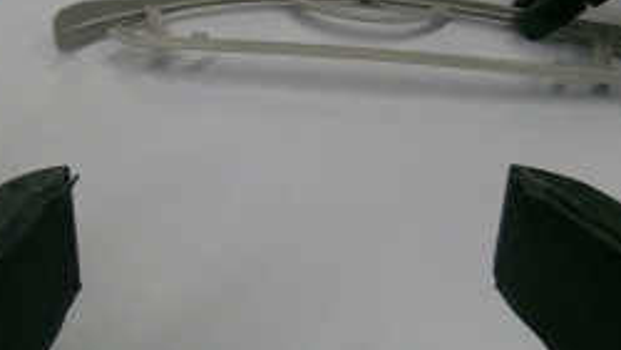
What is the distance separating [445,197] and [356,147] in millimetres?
54

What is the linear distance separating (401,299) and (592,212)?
0.557ft

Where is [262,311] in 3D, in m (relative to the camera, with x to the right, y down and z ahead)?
(-0.021, 0.059, 0.232)

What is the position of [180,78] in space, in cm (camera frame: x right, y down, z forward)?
(-8.3, -6.1, 33.1)

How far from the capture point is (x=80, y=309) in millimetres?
220

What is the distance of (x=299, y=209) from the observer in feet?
0.893

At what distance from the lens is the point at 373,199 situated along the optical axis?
28.3cm

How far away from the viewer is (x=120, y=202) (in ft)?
0.856

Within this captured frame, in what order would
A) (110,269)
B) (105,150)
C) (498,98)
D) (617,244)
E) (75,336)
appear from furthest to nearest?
1. (498,98)
2. (105,150)
3. (110,269)
4. (75,336)
5. (617,244)

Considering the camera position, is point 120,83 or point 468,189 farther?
point 120,83

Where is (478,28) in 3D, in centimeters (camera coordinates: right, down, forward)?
(11.8, -10.5, 40.3)

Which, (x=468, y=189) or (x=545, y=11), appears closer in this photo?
(x=468, y=189)

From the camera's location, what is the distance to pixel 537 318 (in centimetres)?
9.4

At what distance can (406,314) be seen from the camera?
242mm

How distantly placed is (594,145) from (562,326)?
274 millimetres

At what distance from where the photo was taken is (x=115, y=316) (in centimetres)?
22.0

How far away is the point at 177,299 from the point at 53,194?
0.158 meters

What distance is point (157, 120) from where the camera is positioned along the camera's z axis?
0.993ft

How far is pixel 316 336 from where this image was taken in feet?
0.750

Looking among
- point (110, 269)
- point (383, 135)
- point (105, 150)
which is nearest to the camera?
point (110, 269)

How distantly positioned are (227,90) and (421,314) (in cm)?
17.1

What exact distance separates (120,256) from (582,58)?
330 mm

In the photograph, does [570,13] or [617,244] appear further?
[570,13]
